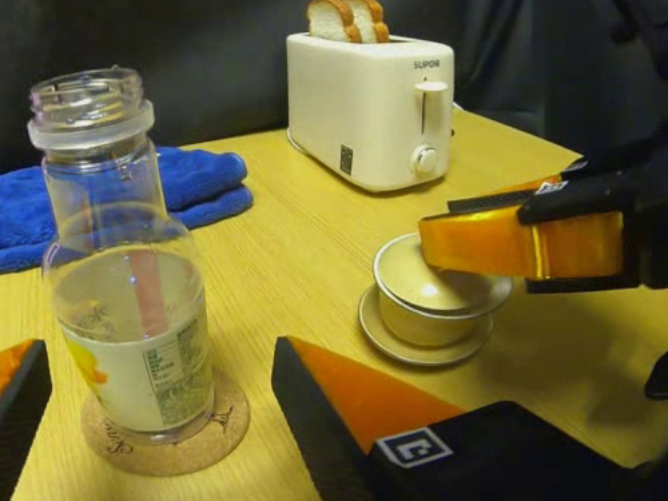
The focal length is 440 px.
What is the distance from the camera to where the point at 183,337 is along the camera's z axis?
0.465 ft

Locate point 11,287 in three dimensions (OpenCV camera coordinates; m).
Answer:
(-0.243, 0.046, 0.264)

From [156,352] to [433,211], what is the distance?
0.340 metres

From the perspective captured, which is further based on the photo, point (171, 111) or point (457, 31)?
point (457, 31)

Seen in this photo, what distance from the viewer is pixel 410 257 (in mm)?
261

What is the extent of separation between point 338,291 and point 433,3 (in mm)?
604

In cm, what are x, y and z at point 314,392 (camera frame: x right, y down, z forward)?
(-0.2, 4.7, 12.1)

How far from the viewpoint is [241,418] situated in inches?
8.10

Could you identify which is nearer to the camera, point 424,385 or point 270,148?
point 424,385

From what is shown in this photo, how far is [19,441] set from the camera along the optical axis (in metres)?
0.088

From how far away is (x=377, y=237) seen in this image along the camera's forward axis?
0.379 m

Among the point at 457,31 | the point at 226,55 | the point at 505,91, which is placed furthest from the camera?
the point at 505,91

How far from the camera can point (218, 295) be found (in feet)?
0.960

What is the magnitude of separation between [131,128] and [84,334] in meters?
0.079

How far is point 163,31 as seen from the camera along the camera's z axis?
41.4 cm

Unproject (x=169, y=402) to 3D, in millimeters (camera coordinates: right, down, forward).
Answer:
(-60, 74, 159)

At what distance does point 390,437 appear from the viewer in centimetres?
9.4

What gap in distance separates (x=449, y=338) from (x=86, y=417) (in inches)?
8.04

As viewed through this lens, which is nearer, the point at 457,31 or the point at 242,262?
the point at 242,262

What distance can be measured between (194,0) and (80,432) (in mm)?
509

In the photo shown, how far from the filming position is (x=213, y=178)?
35.5cm

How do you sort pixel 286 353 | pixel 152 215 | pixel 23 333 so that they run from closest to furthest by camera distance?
pixel 152 215 < pixel 286 353 < pixel 23 333

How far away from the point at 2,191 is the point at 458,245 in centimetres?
40.6
